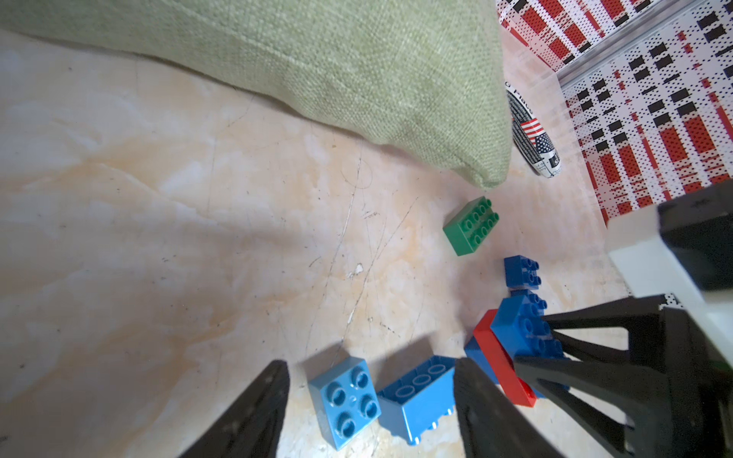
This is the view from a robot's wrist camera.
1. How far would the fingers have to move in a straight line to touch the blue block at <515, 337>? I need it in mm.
129
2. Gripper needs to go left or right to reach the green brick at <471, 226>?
right
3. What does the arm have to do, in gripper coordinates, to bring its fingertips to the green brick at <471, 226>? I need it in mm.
right: 97, down: 22, forward: 156
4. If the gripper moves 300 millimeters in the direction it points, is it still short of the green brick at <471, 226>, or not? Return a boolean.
False
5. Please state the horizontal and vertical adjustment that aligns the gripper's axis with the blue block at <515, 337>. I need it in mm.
right: 99, down: 54
